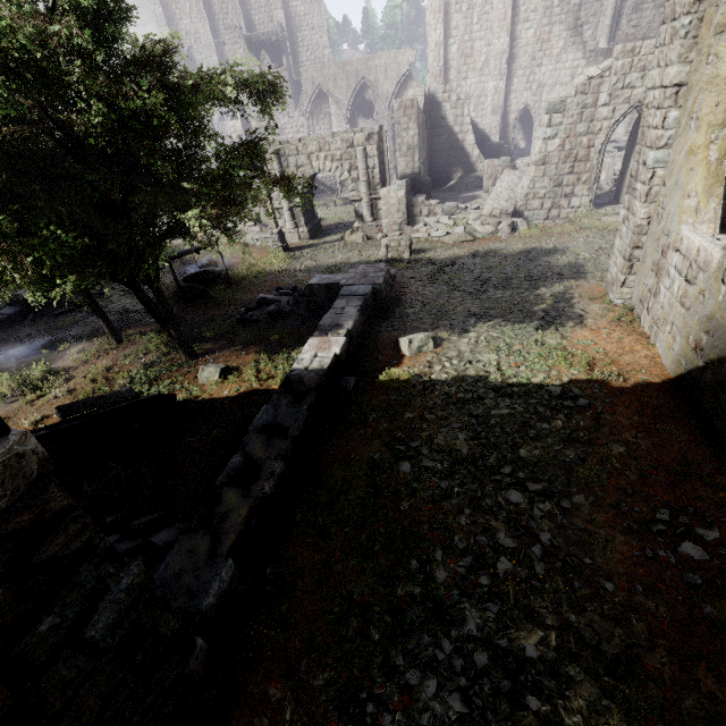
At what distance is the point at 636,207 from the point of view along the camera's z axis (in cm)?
865

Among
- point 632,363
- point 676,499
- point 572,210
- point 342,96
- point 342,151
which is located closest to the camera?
point 676,499

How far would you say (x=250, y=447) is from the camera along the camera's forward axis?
559 centimetres

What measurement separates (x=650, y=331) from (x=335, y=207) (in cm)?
2484

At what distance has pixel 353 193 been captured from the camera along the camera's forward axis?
1898 cm

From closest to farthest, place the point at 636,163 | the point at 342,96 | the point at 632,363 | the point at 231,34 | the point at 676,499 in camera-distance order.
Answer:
the point at 676,499, the point at 632,363, the point at 636,163, the point at 342,96, the point at 231,34

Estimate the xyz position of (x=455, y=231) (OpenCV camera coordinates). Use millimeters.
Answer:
(4461, -6322, 17516)

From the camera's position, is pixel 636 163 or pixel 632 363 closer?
pixel 632 363

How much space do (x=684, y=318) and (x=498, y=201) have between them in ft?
41.8

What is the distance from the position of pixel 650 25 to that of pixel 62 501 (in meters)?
51.1

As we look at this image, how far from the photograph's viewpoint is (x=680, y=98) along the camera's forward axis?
7.29m

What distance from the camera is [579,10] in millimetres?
26719

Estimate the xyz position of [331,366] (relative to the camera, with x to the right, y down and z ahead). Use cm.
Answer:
(-65, 8, 754)

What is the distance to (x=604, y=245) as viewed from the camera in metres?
13.8

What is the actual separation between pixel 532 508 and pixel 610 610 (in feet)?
4.40

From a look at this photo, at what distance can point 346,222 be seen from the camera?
77.7 feet

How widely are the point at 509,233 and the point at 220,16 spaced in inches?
2039

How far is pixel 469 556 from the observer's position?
459cm

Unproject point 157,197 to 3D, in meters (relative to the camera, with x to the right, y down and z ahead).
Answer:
(-4.02, -3.22, 7.09)

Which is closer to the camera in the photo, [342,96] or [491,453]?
[491,453]

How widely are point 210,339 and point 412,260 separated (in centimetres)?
885

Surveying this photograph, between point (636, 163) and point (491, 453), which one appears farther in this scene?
point (636, 163)

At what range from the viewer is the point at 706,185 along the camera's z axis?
690 cm
